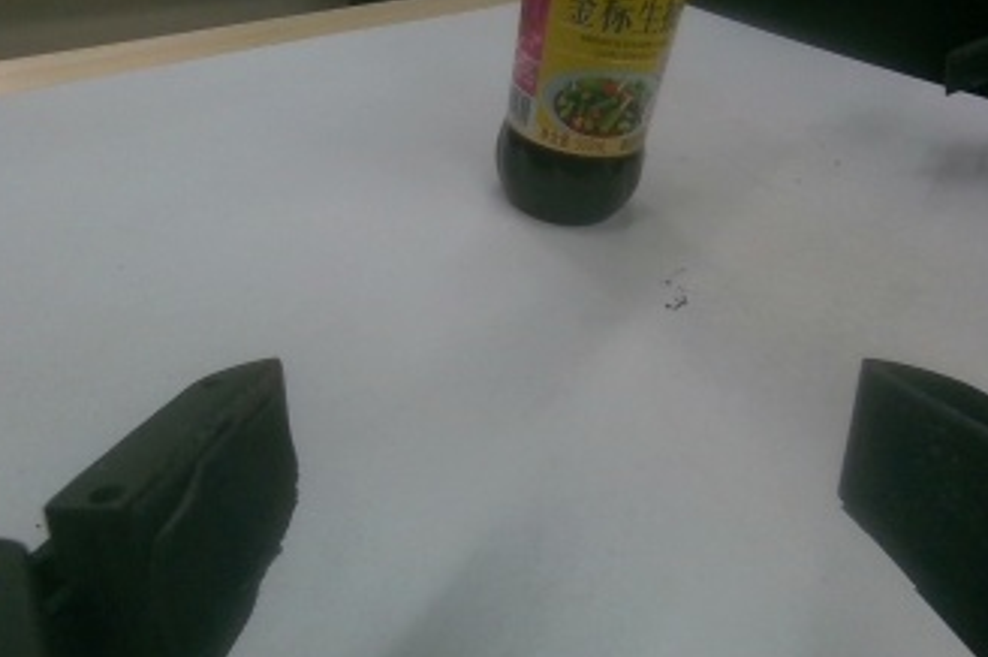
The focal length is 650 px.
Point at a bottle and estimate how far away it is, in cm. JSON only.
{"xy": [594, 31], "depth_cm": 22.9}
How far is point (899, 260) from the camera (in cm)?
30.3
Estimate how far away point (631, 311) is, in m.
0.246
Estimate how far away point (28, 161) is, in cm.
27.1
